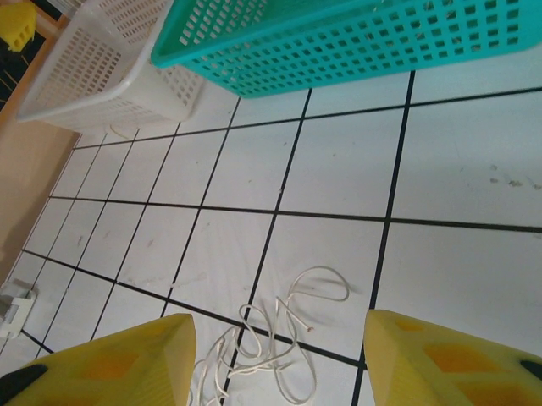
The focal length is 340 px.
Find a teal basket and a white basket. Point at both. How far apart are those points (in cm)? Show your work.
Teal basket: pixel (258, 48), depth: about 27.6 cm
White basket: pixel (98, 79), depth: about 62.5 cm
Offset across the image: about 33.2 cm
Depth offset = 62.5 - 27.6 = 34.9 cm
Total distance = sqrt(offset across the image^2 + depth offset^2) = sqrt(33.2^2 + 34.9^2) = 48.2 cm
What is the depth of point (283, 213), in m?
0.30
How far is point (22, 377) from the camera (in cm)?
6.1
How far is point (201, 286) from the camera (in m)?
0.31
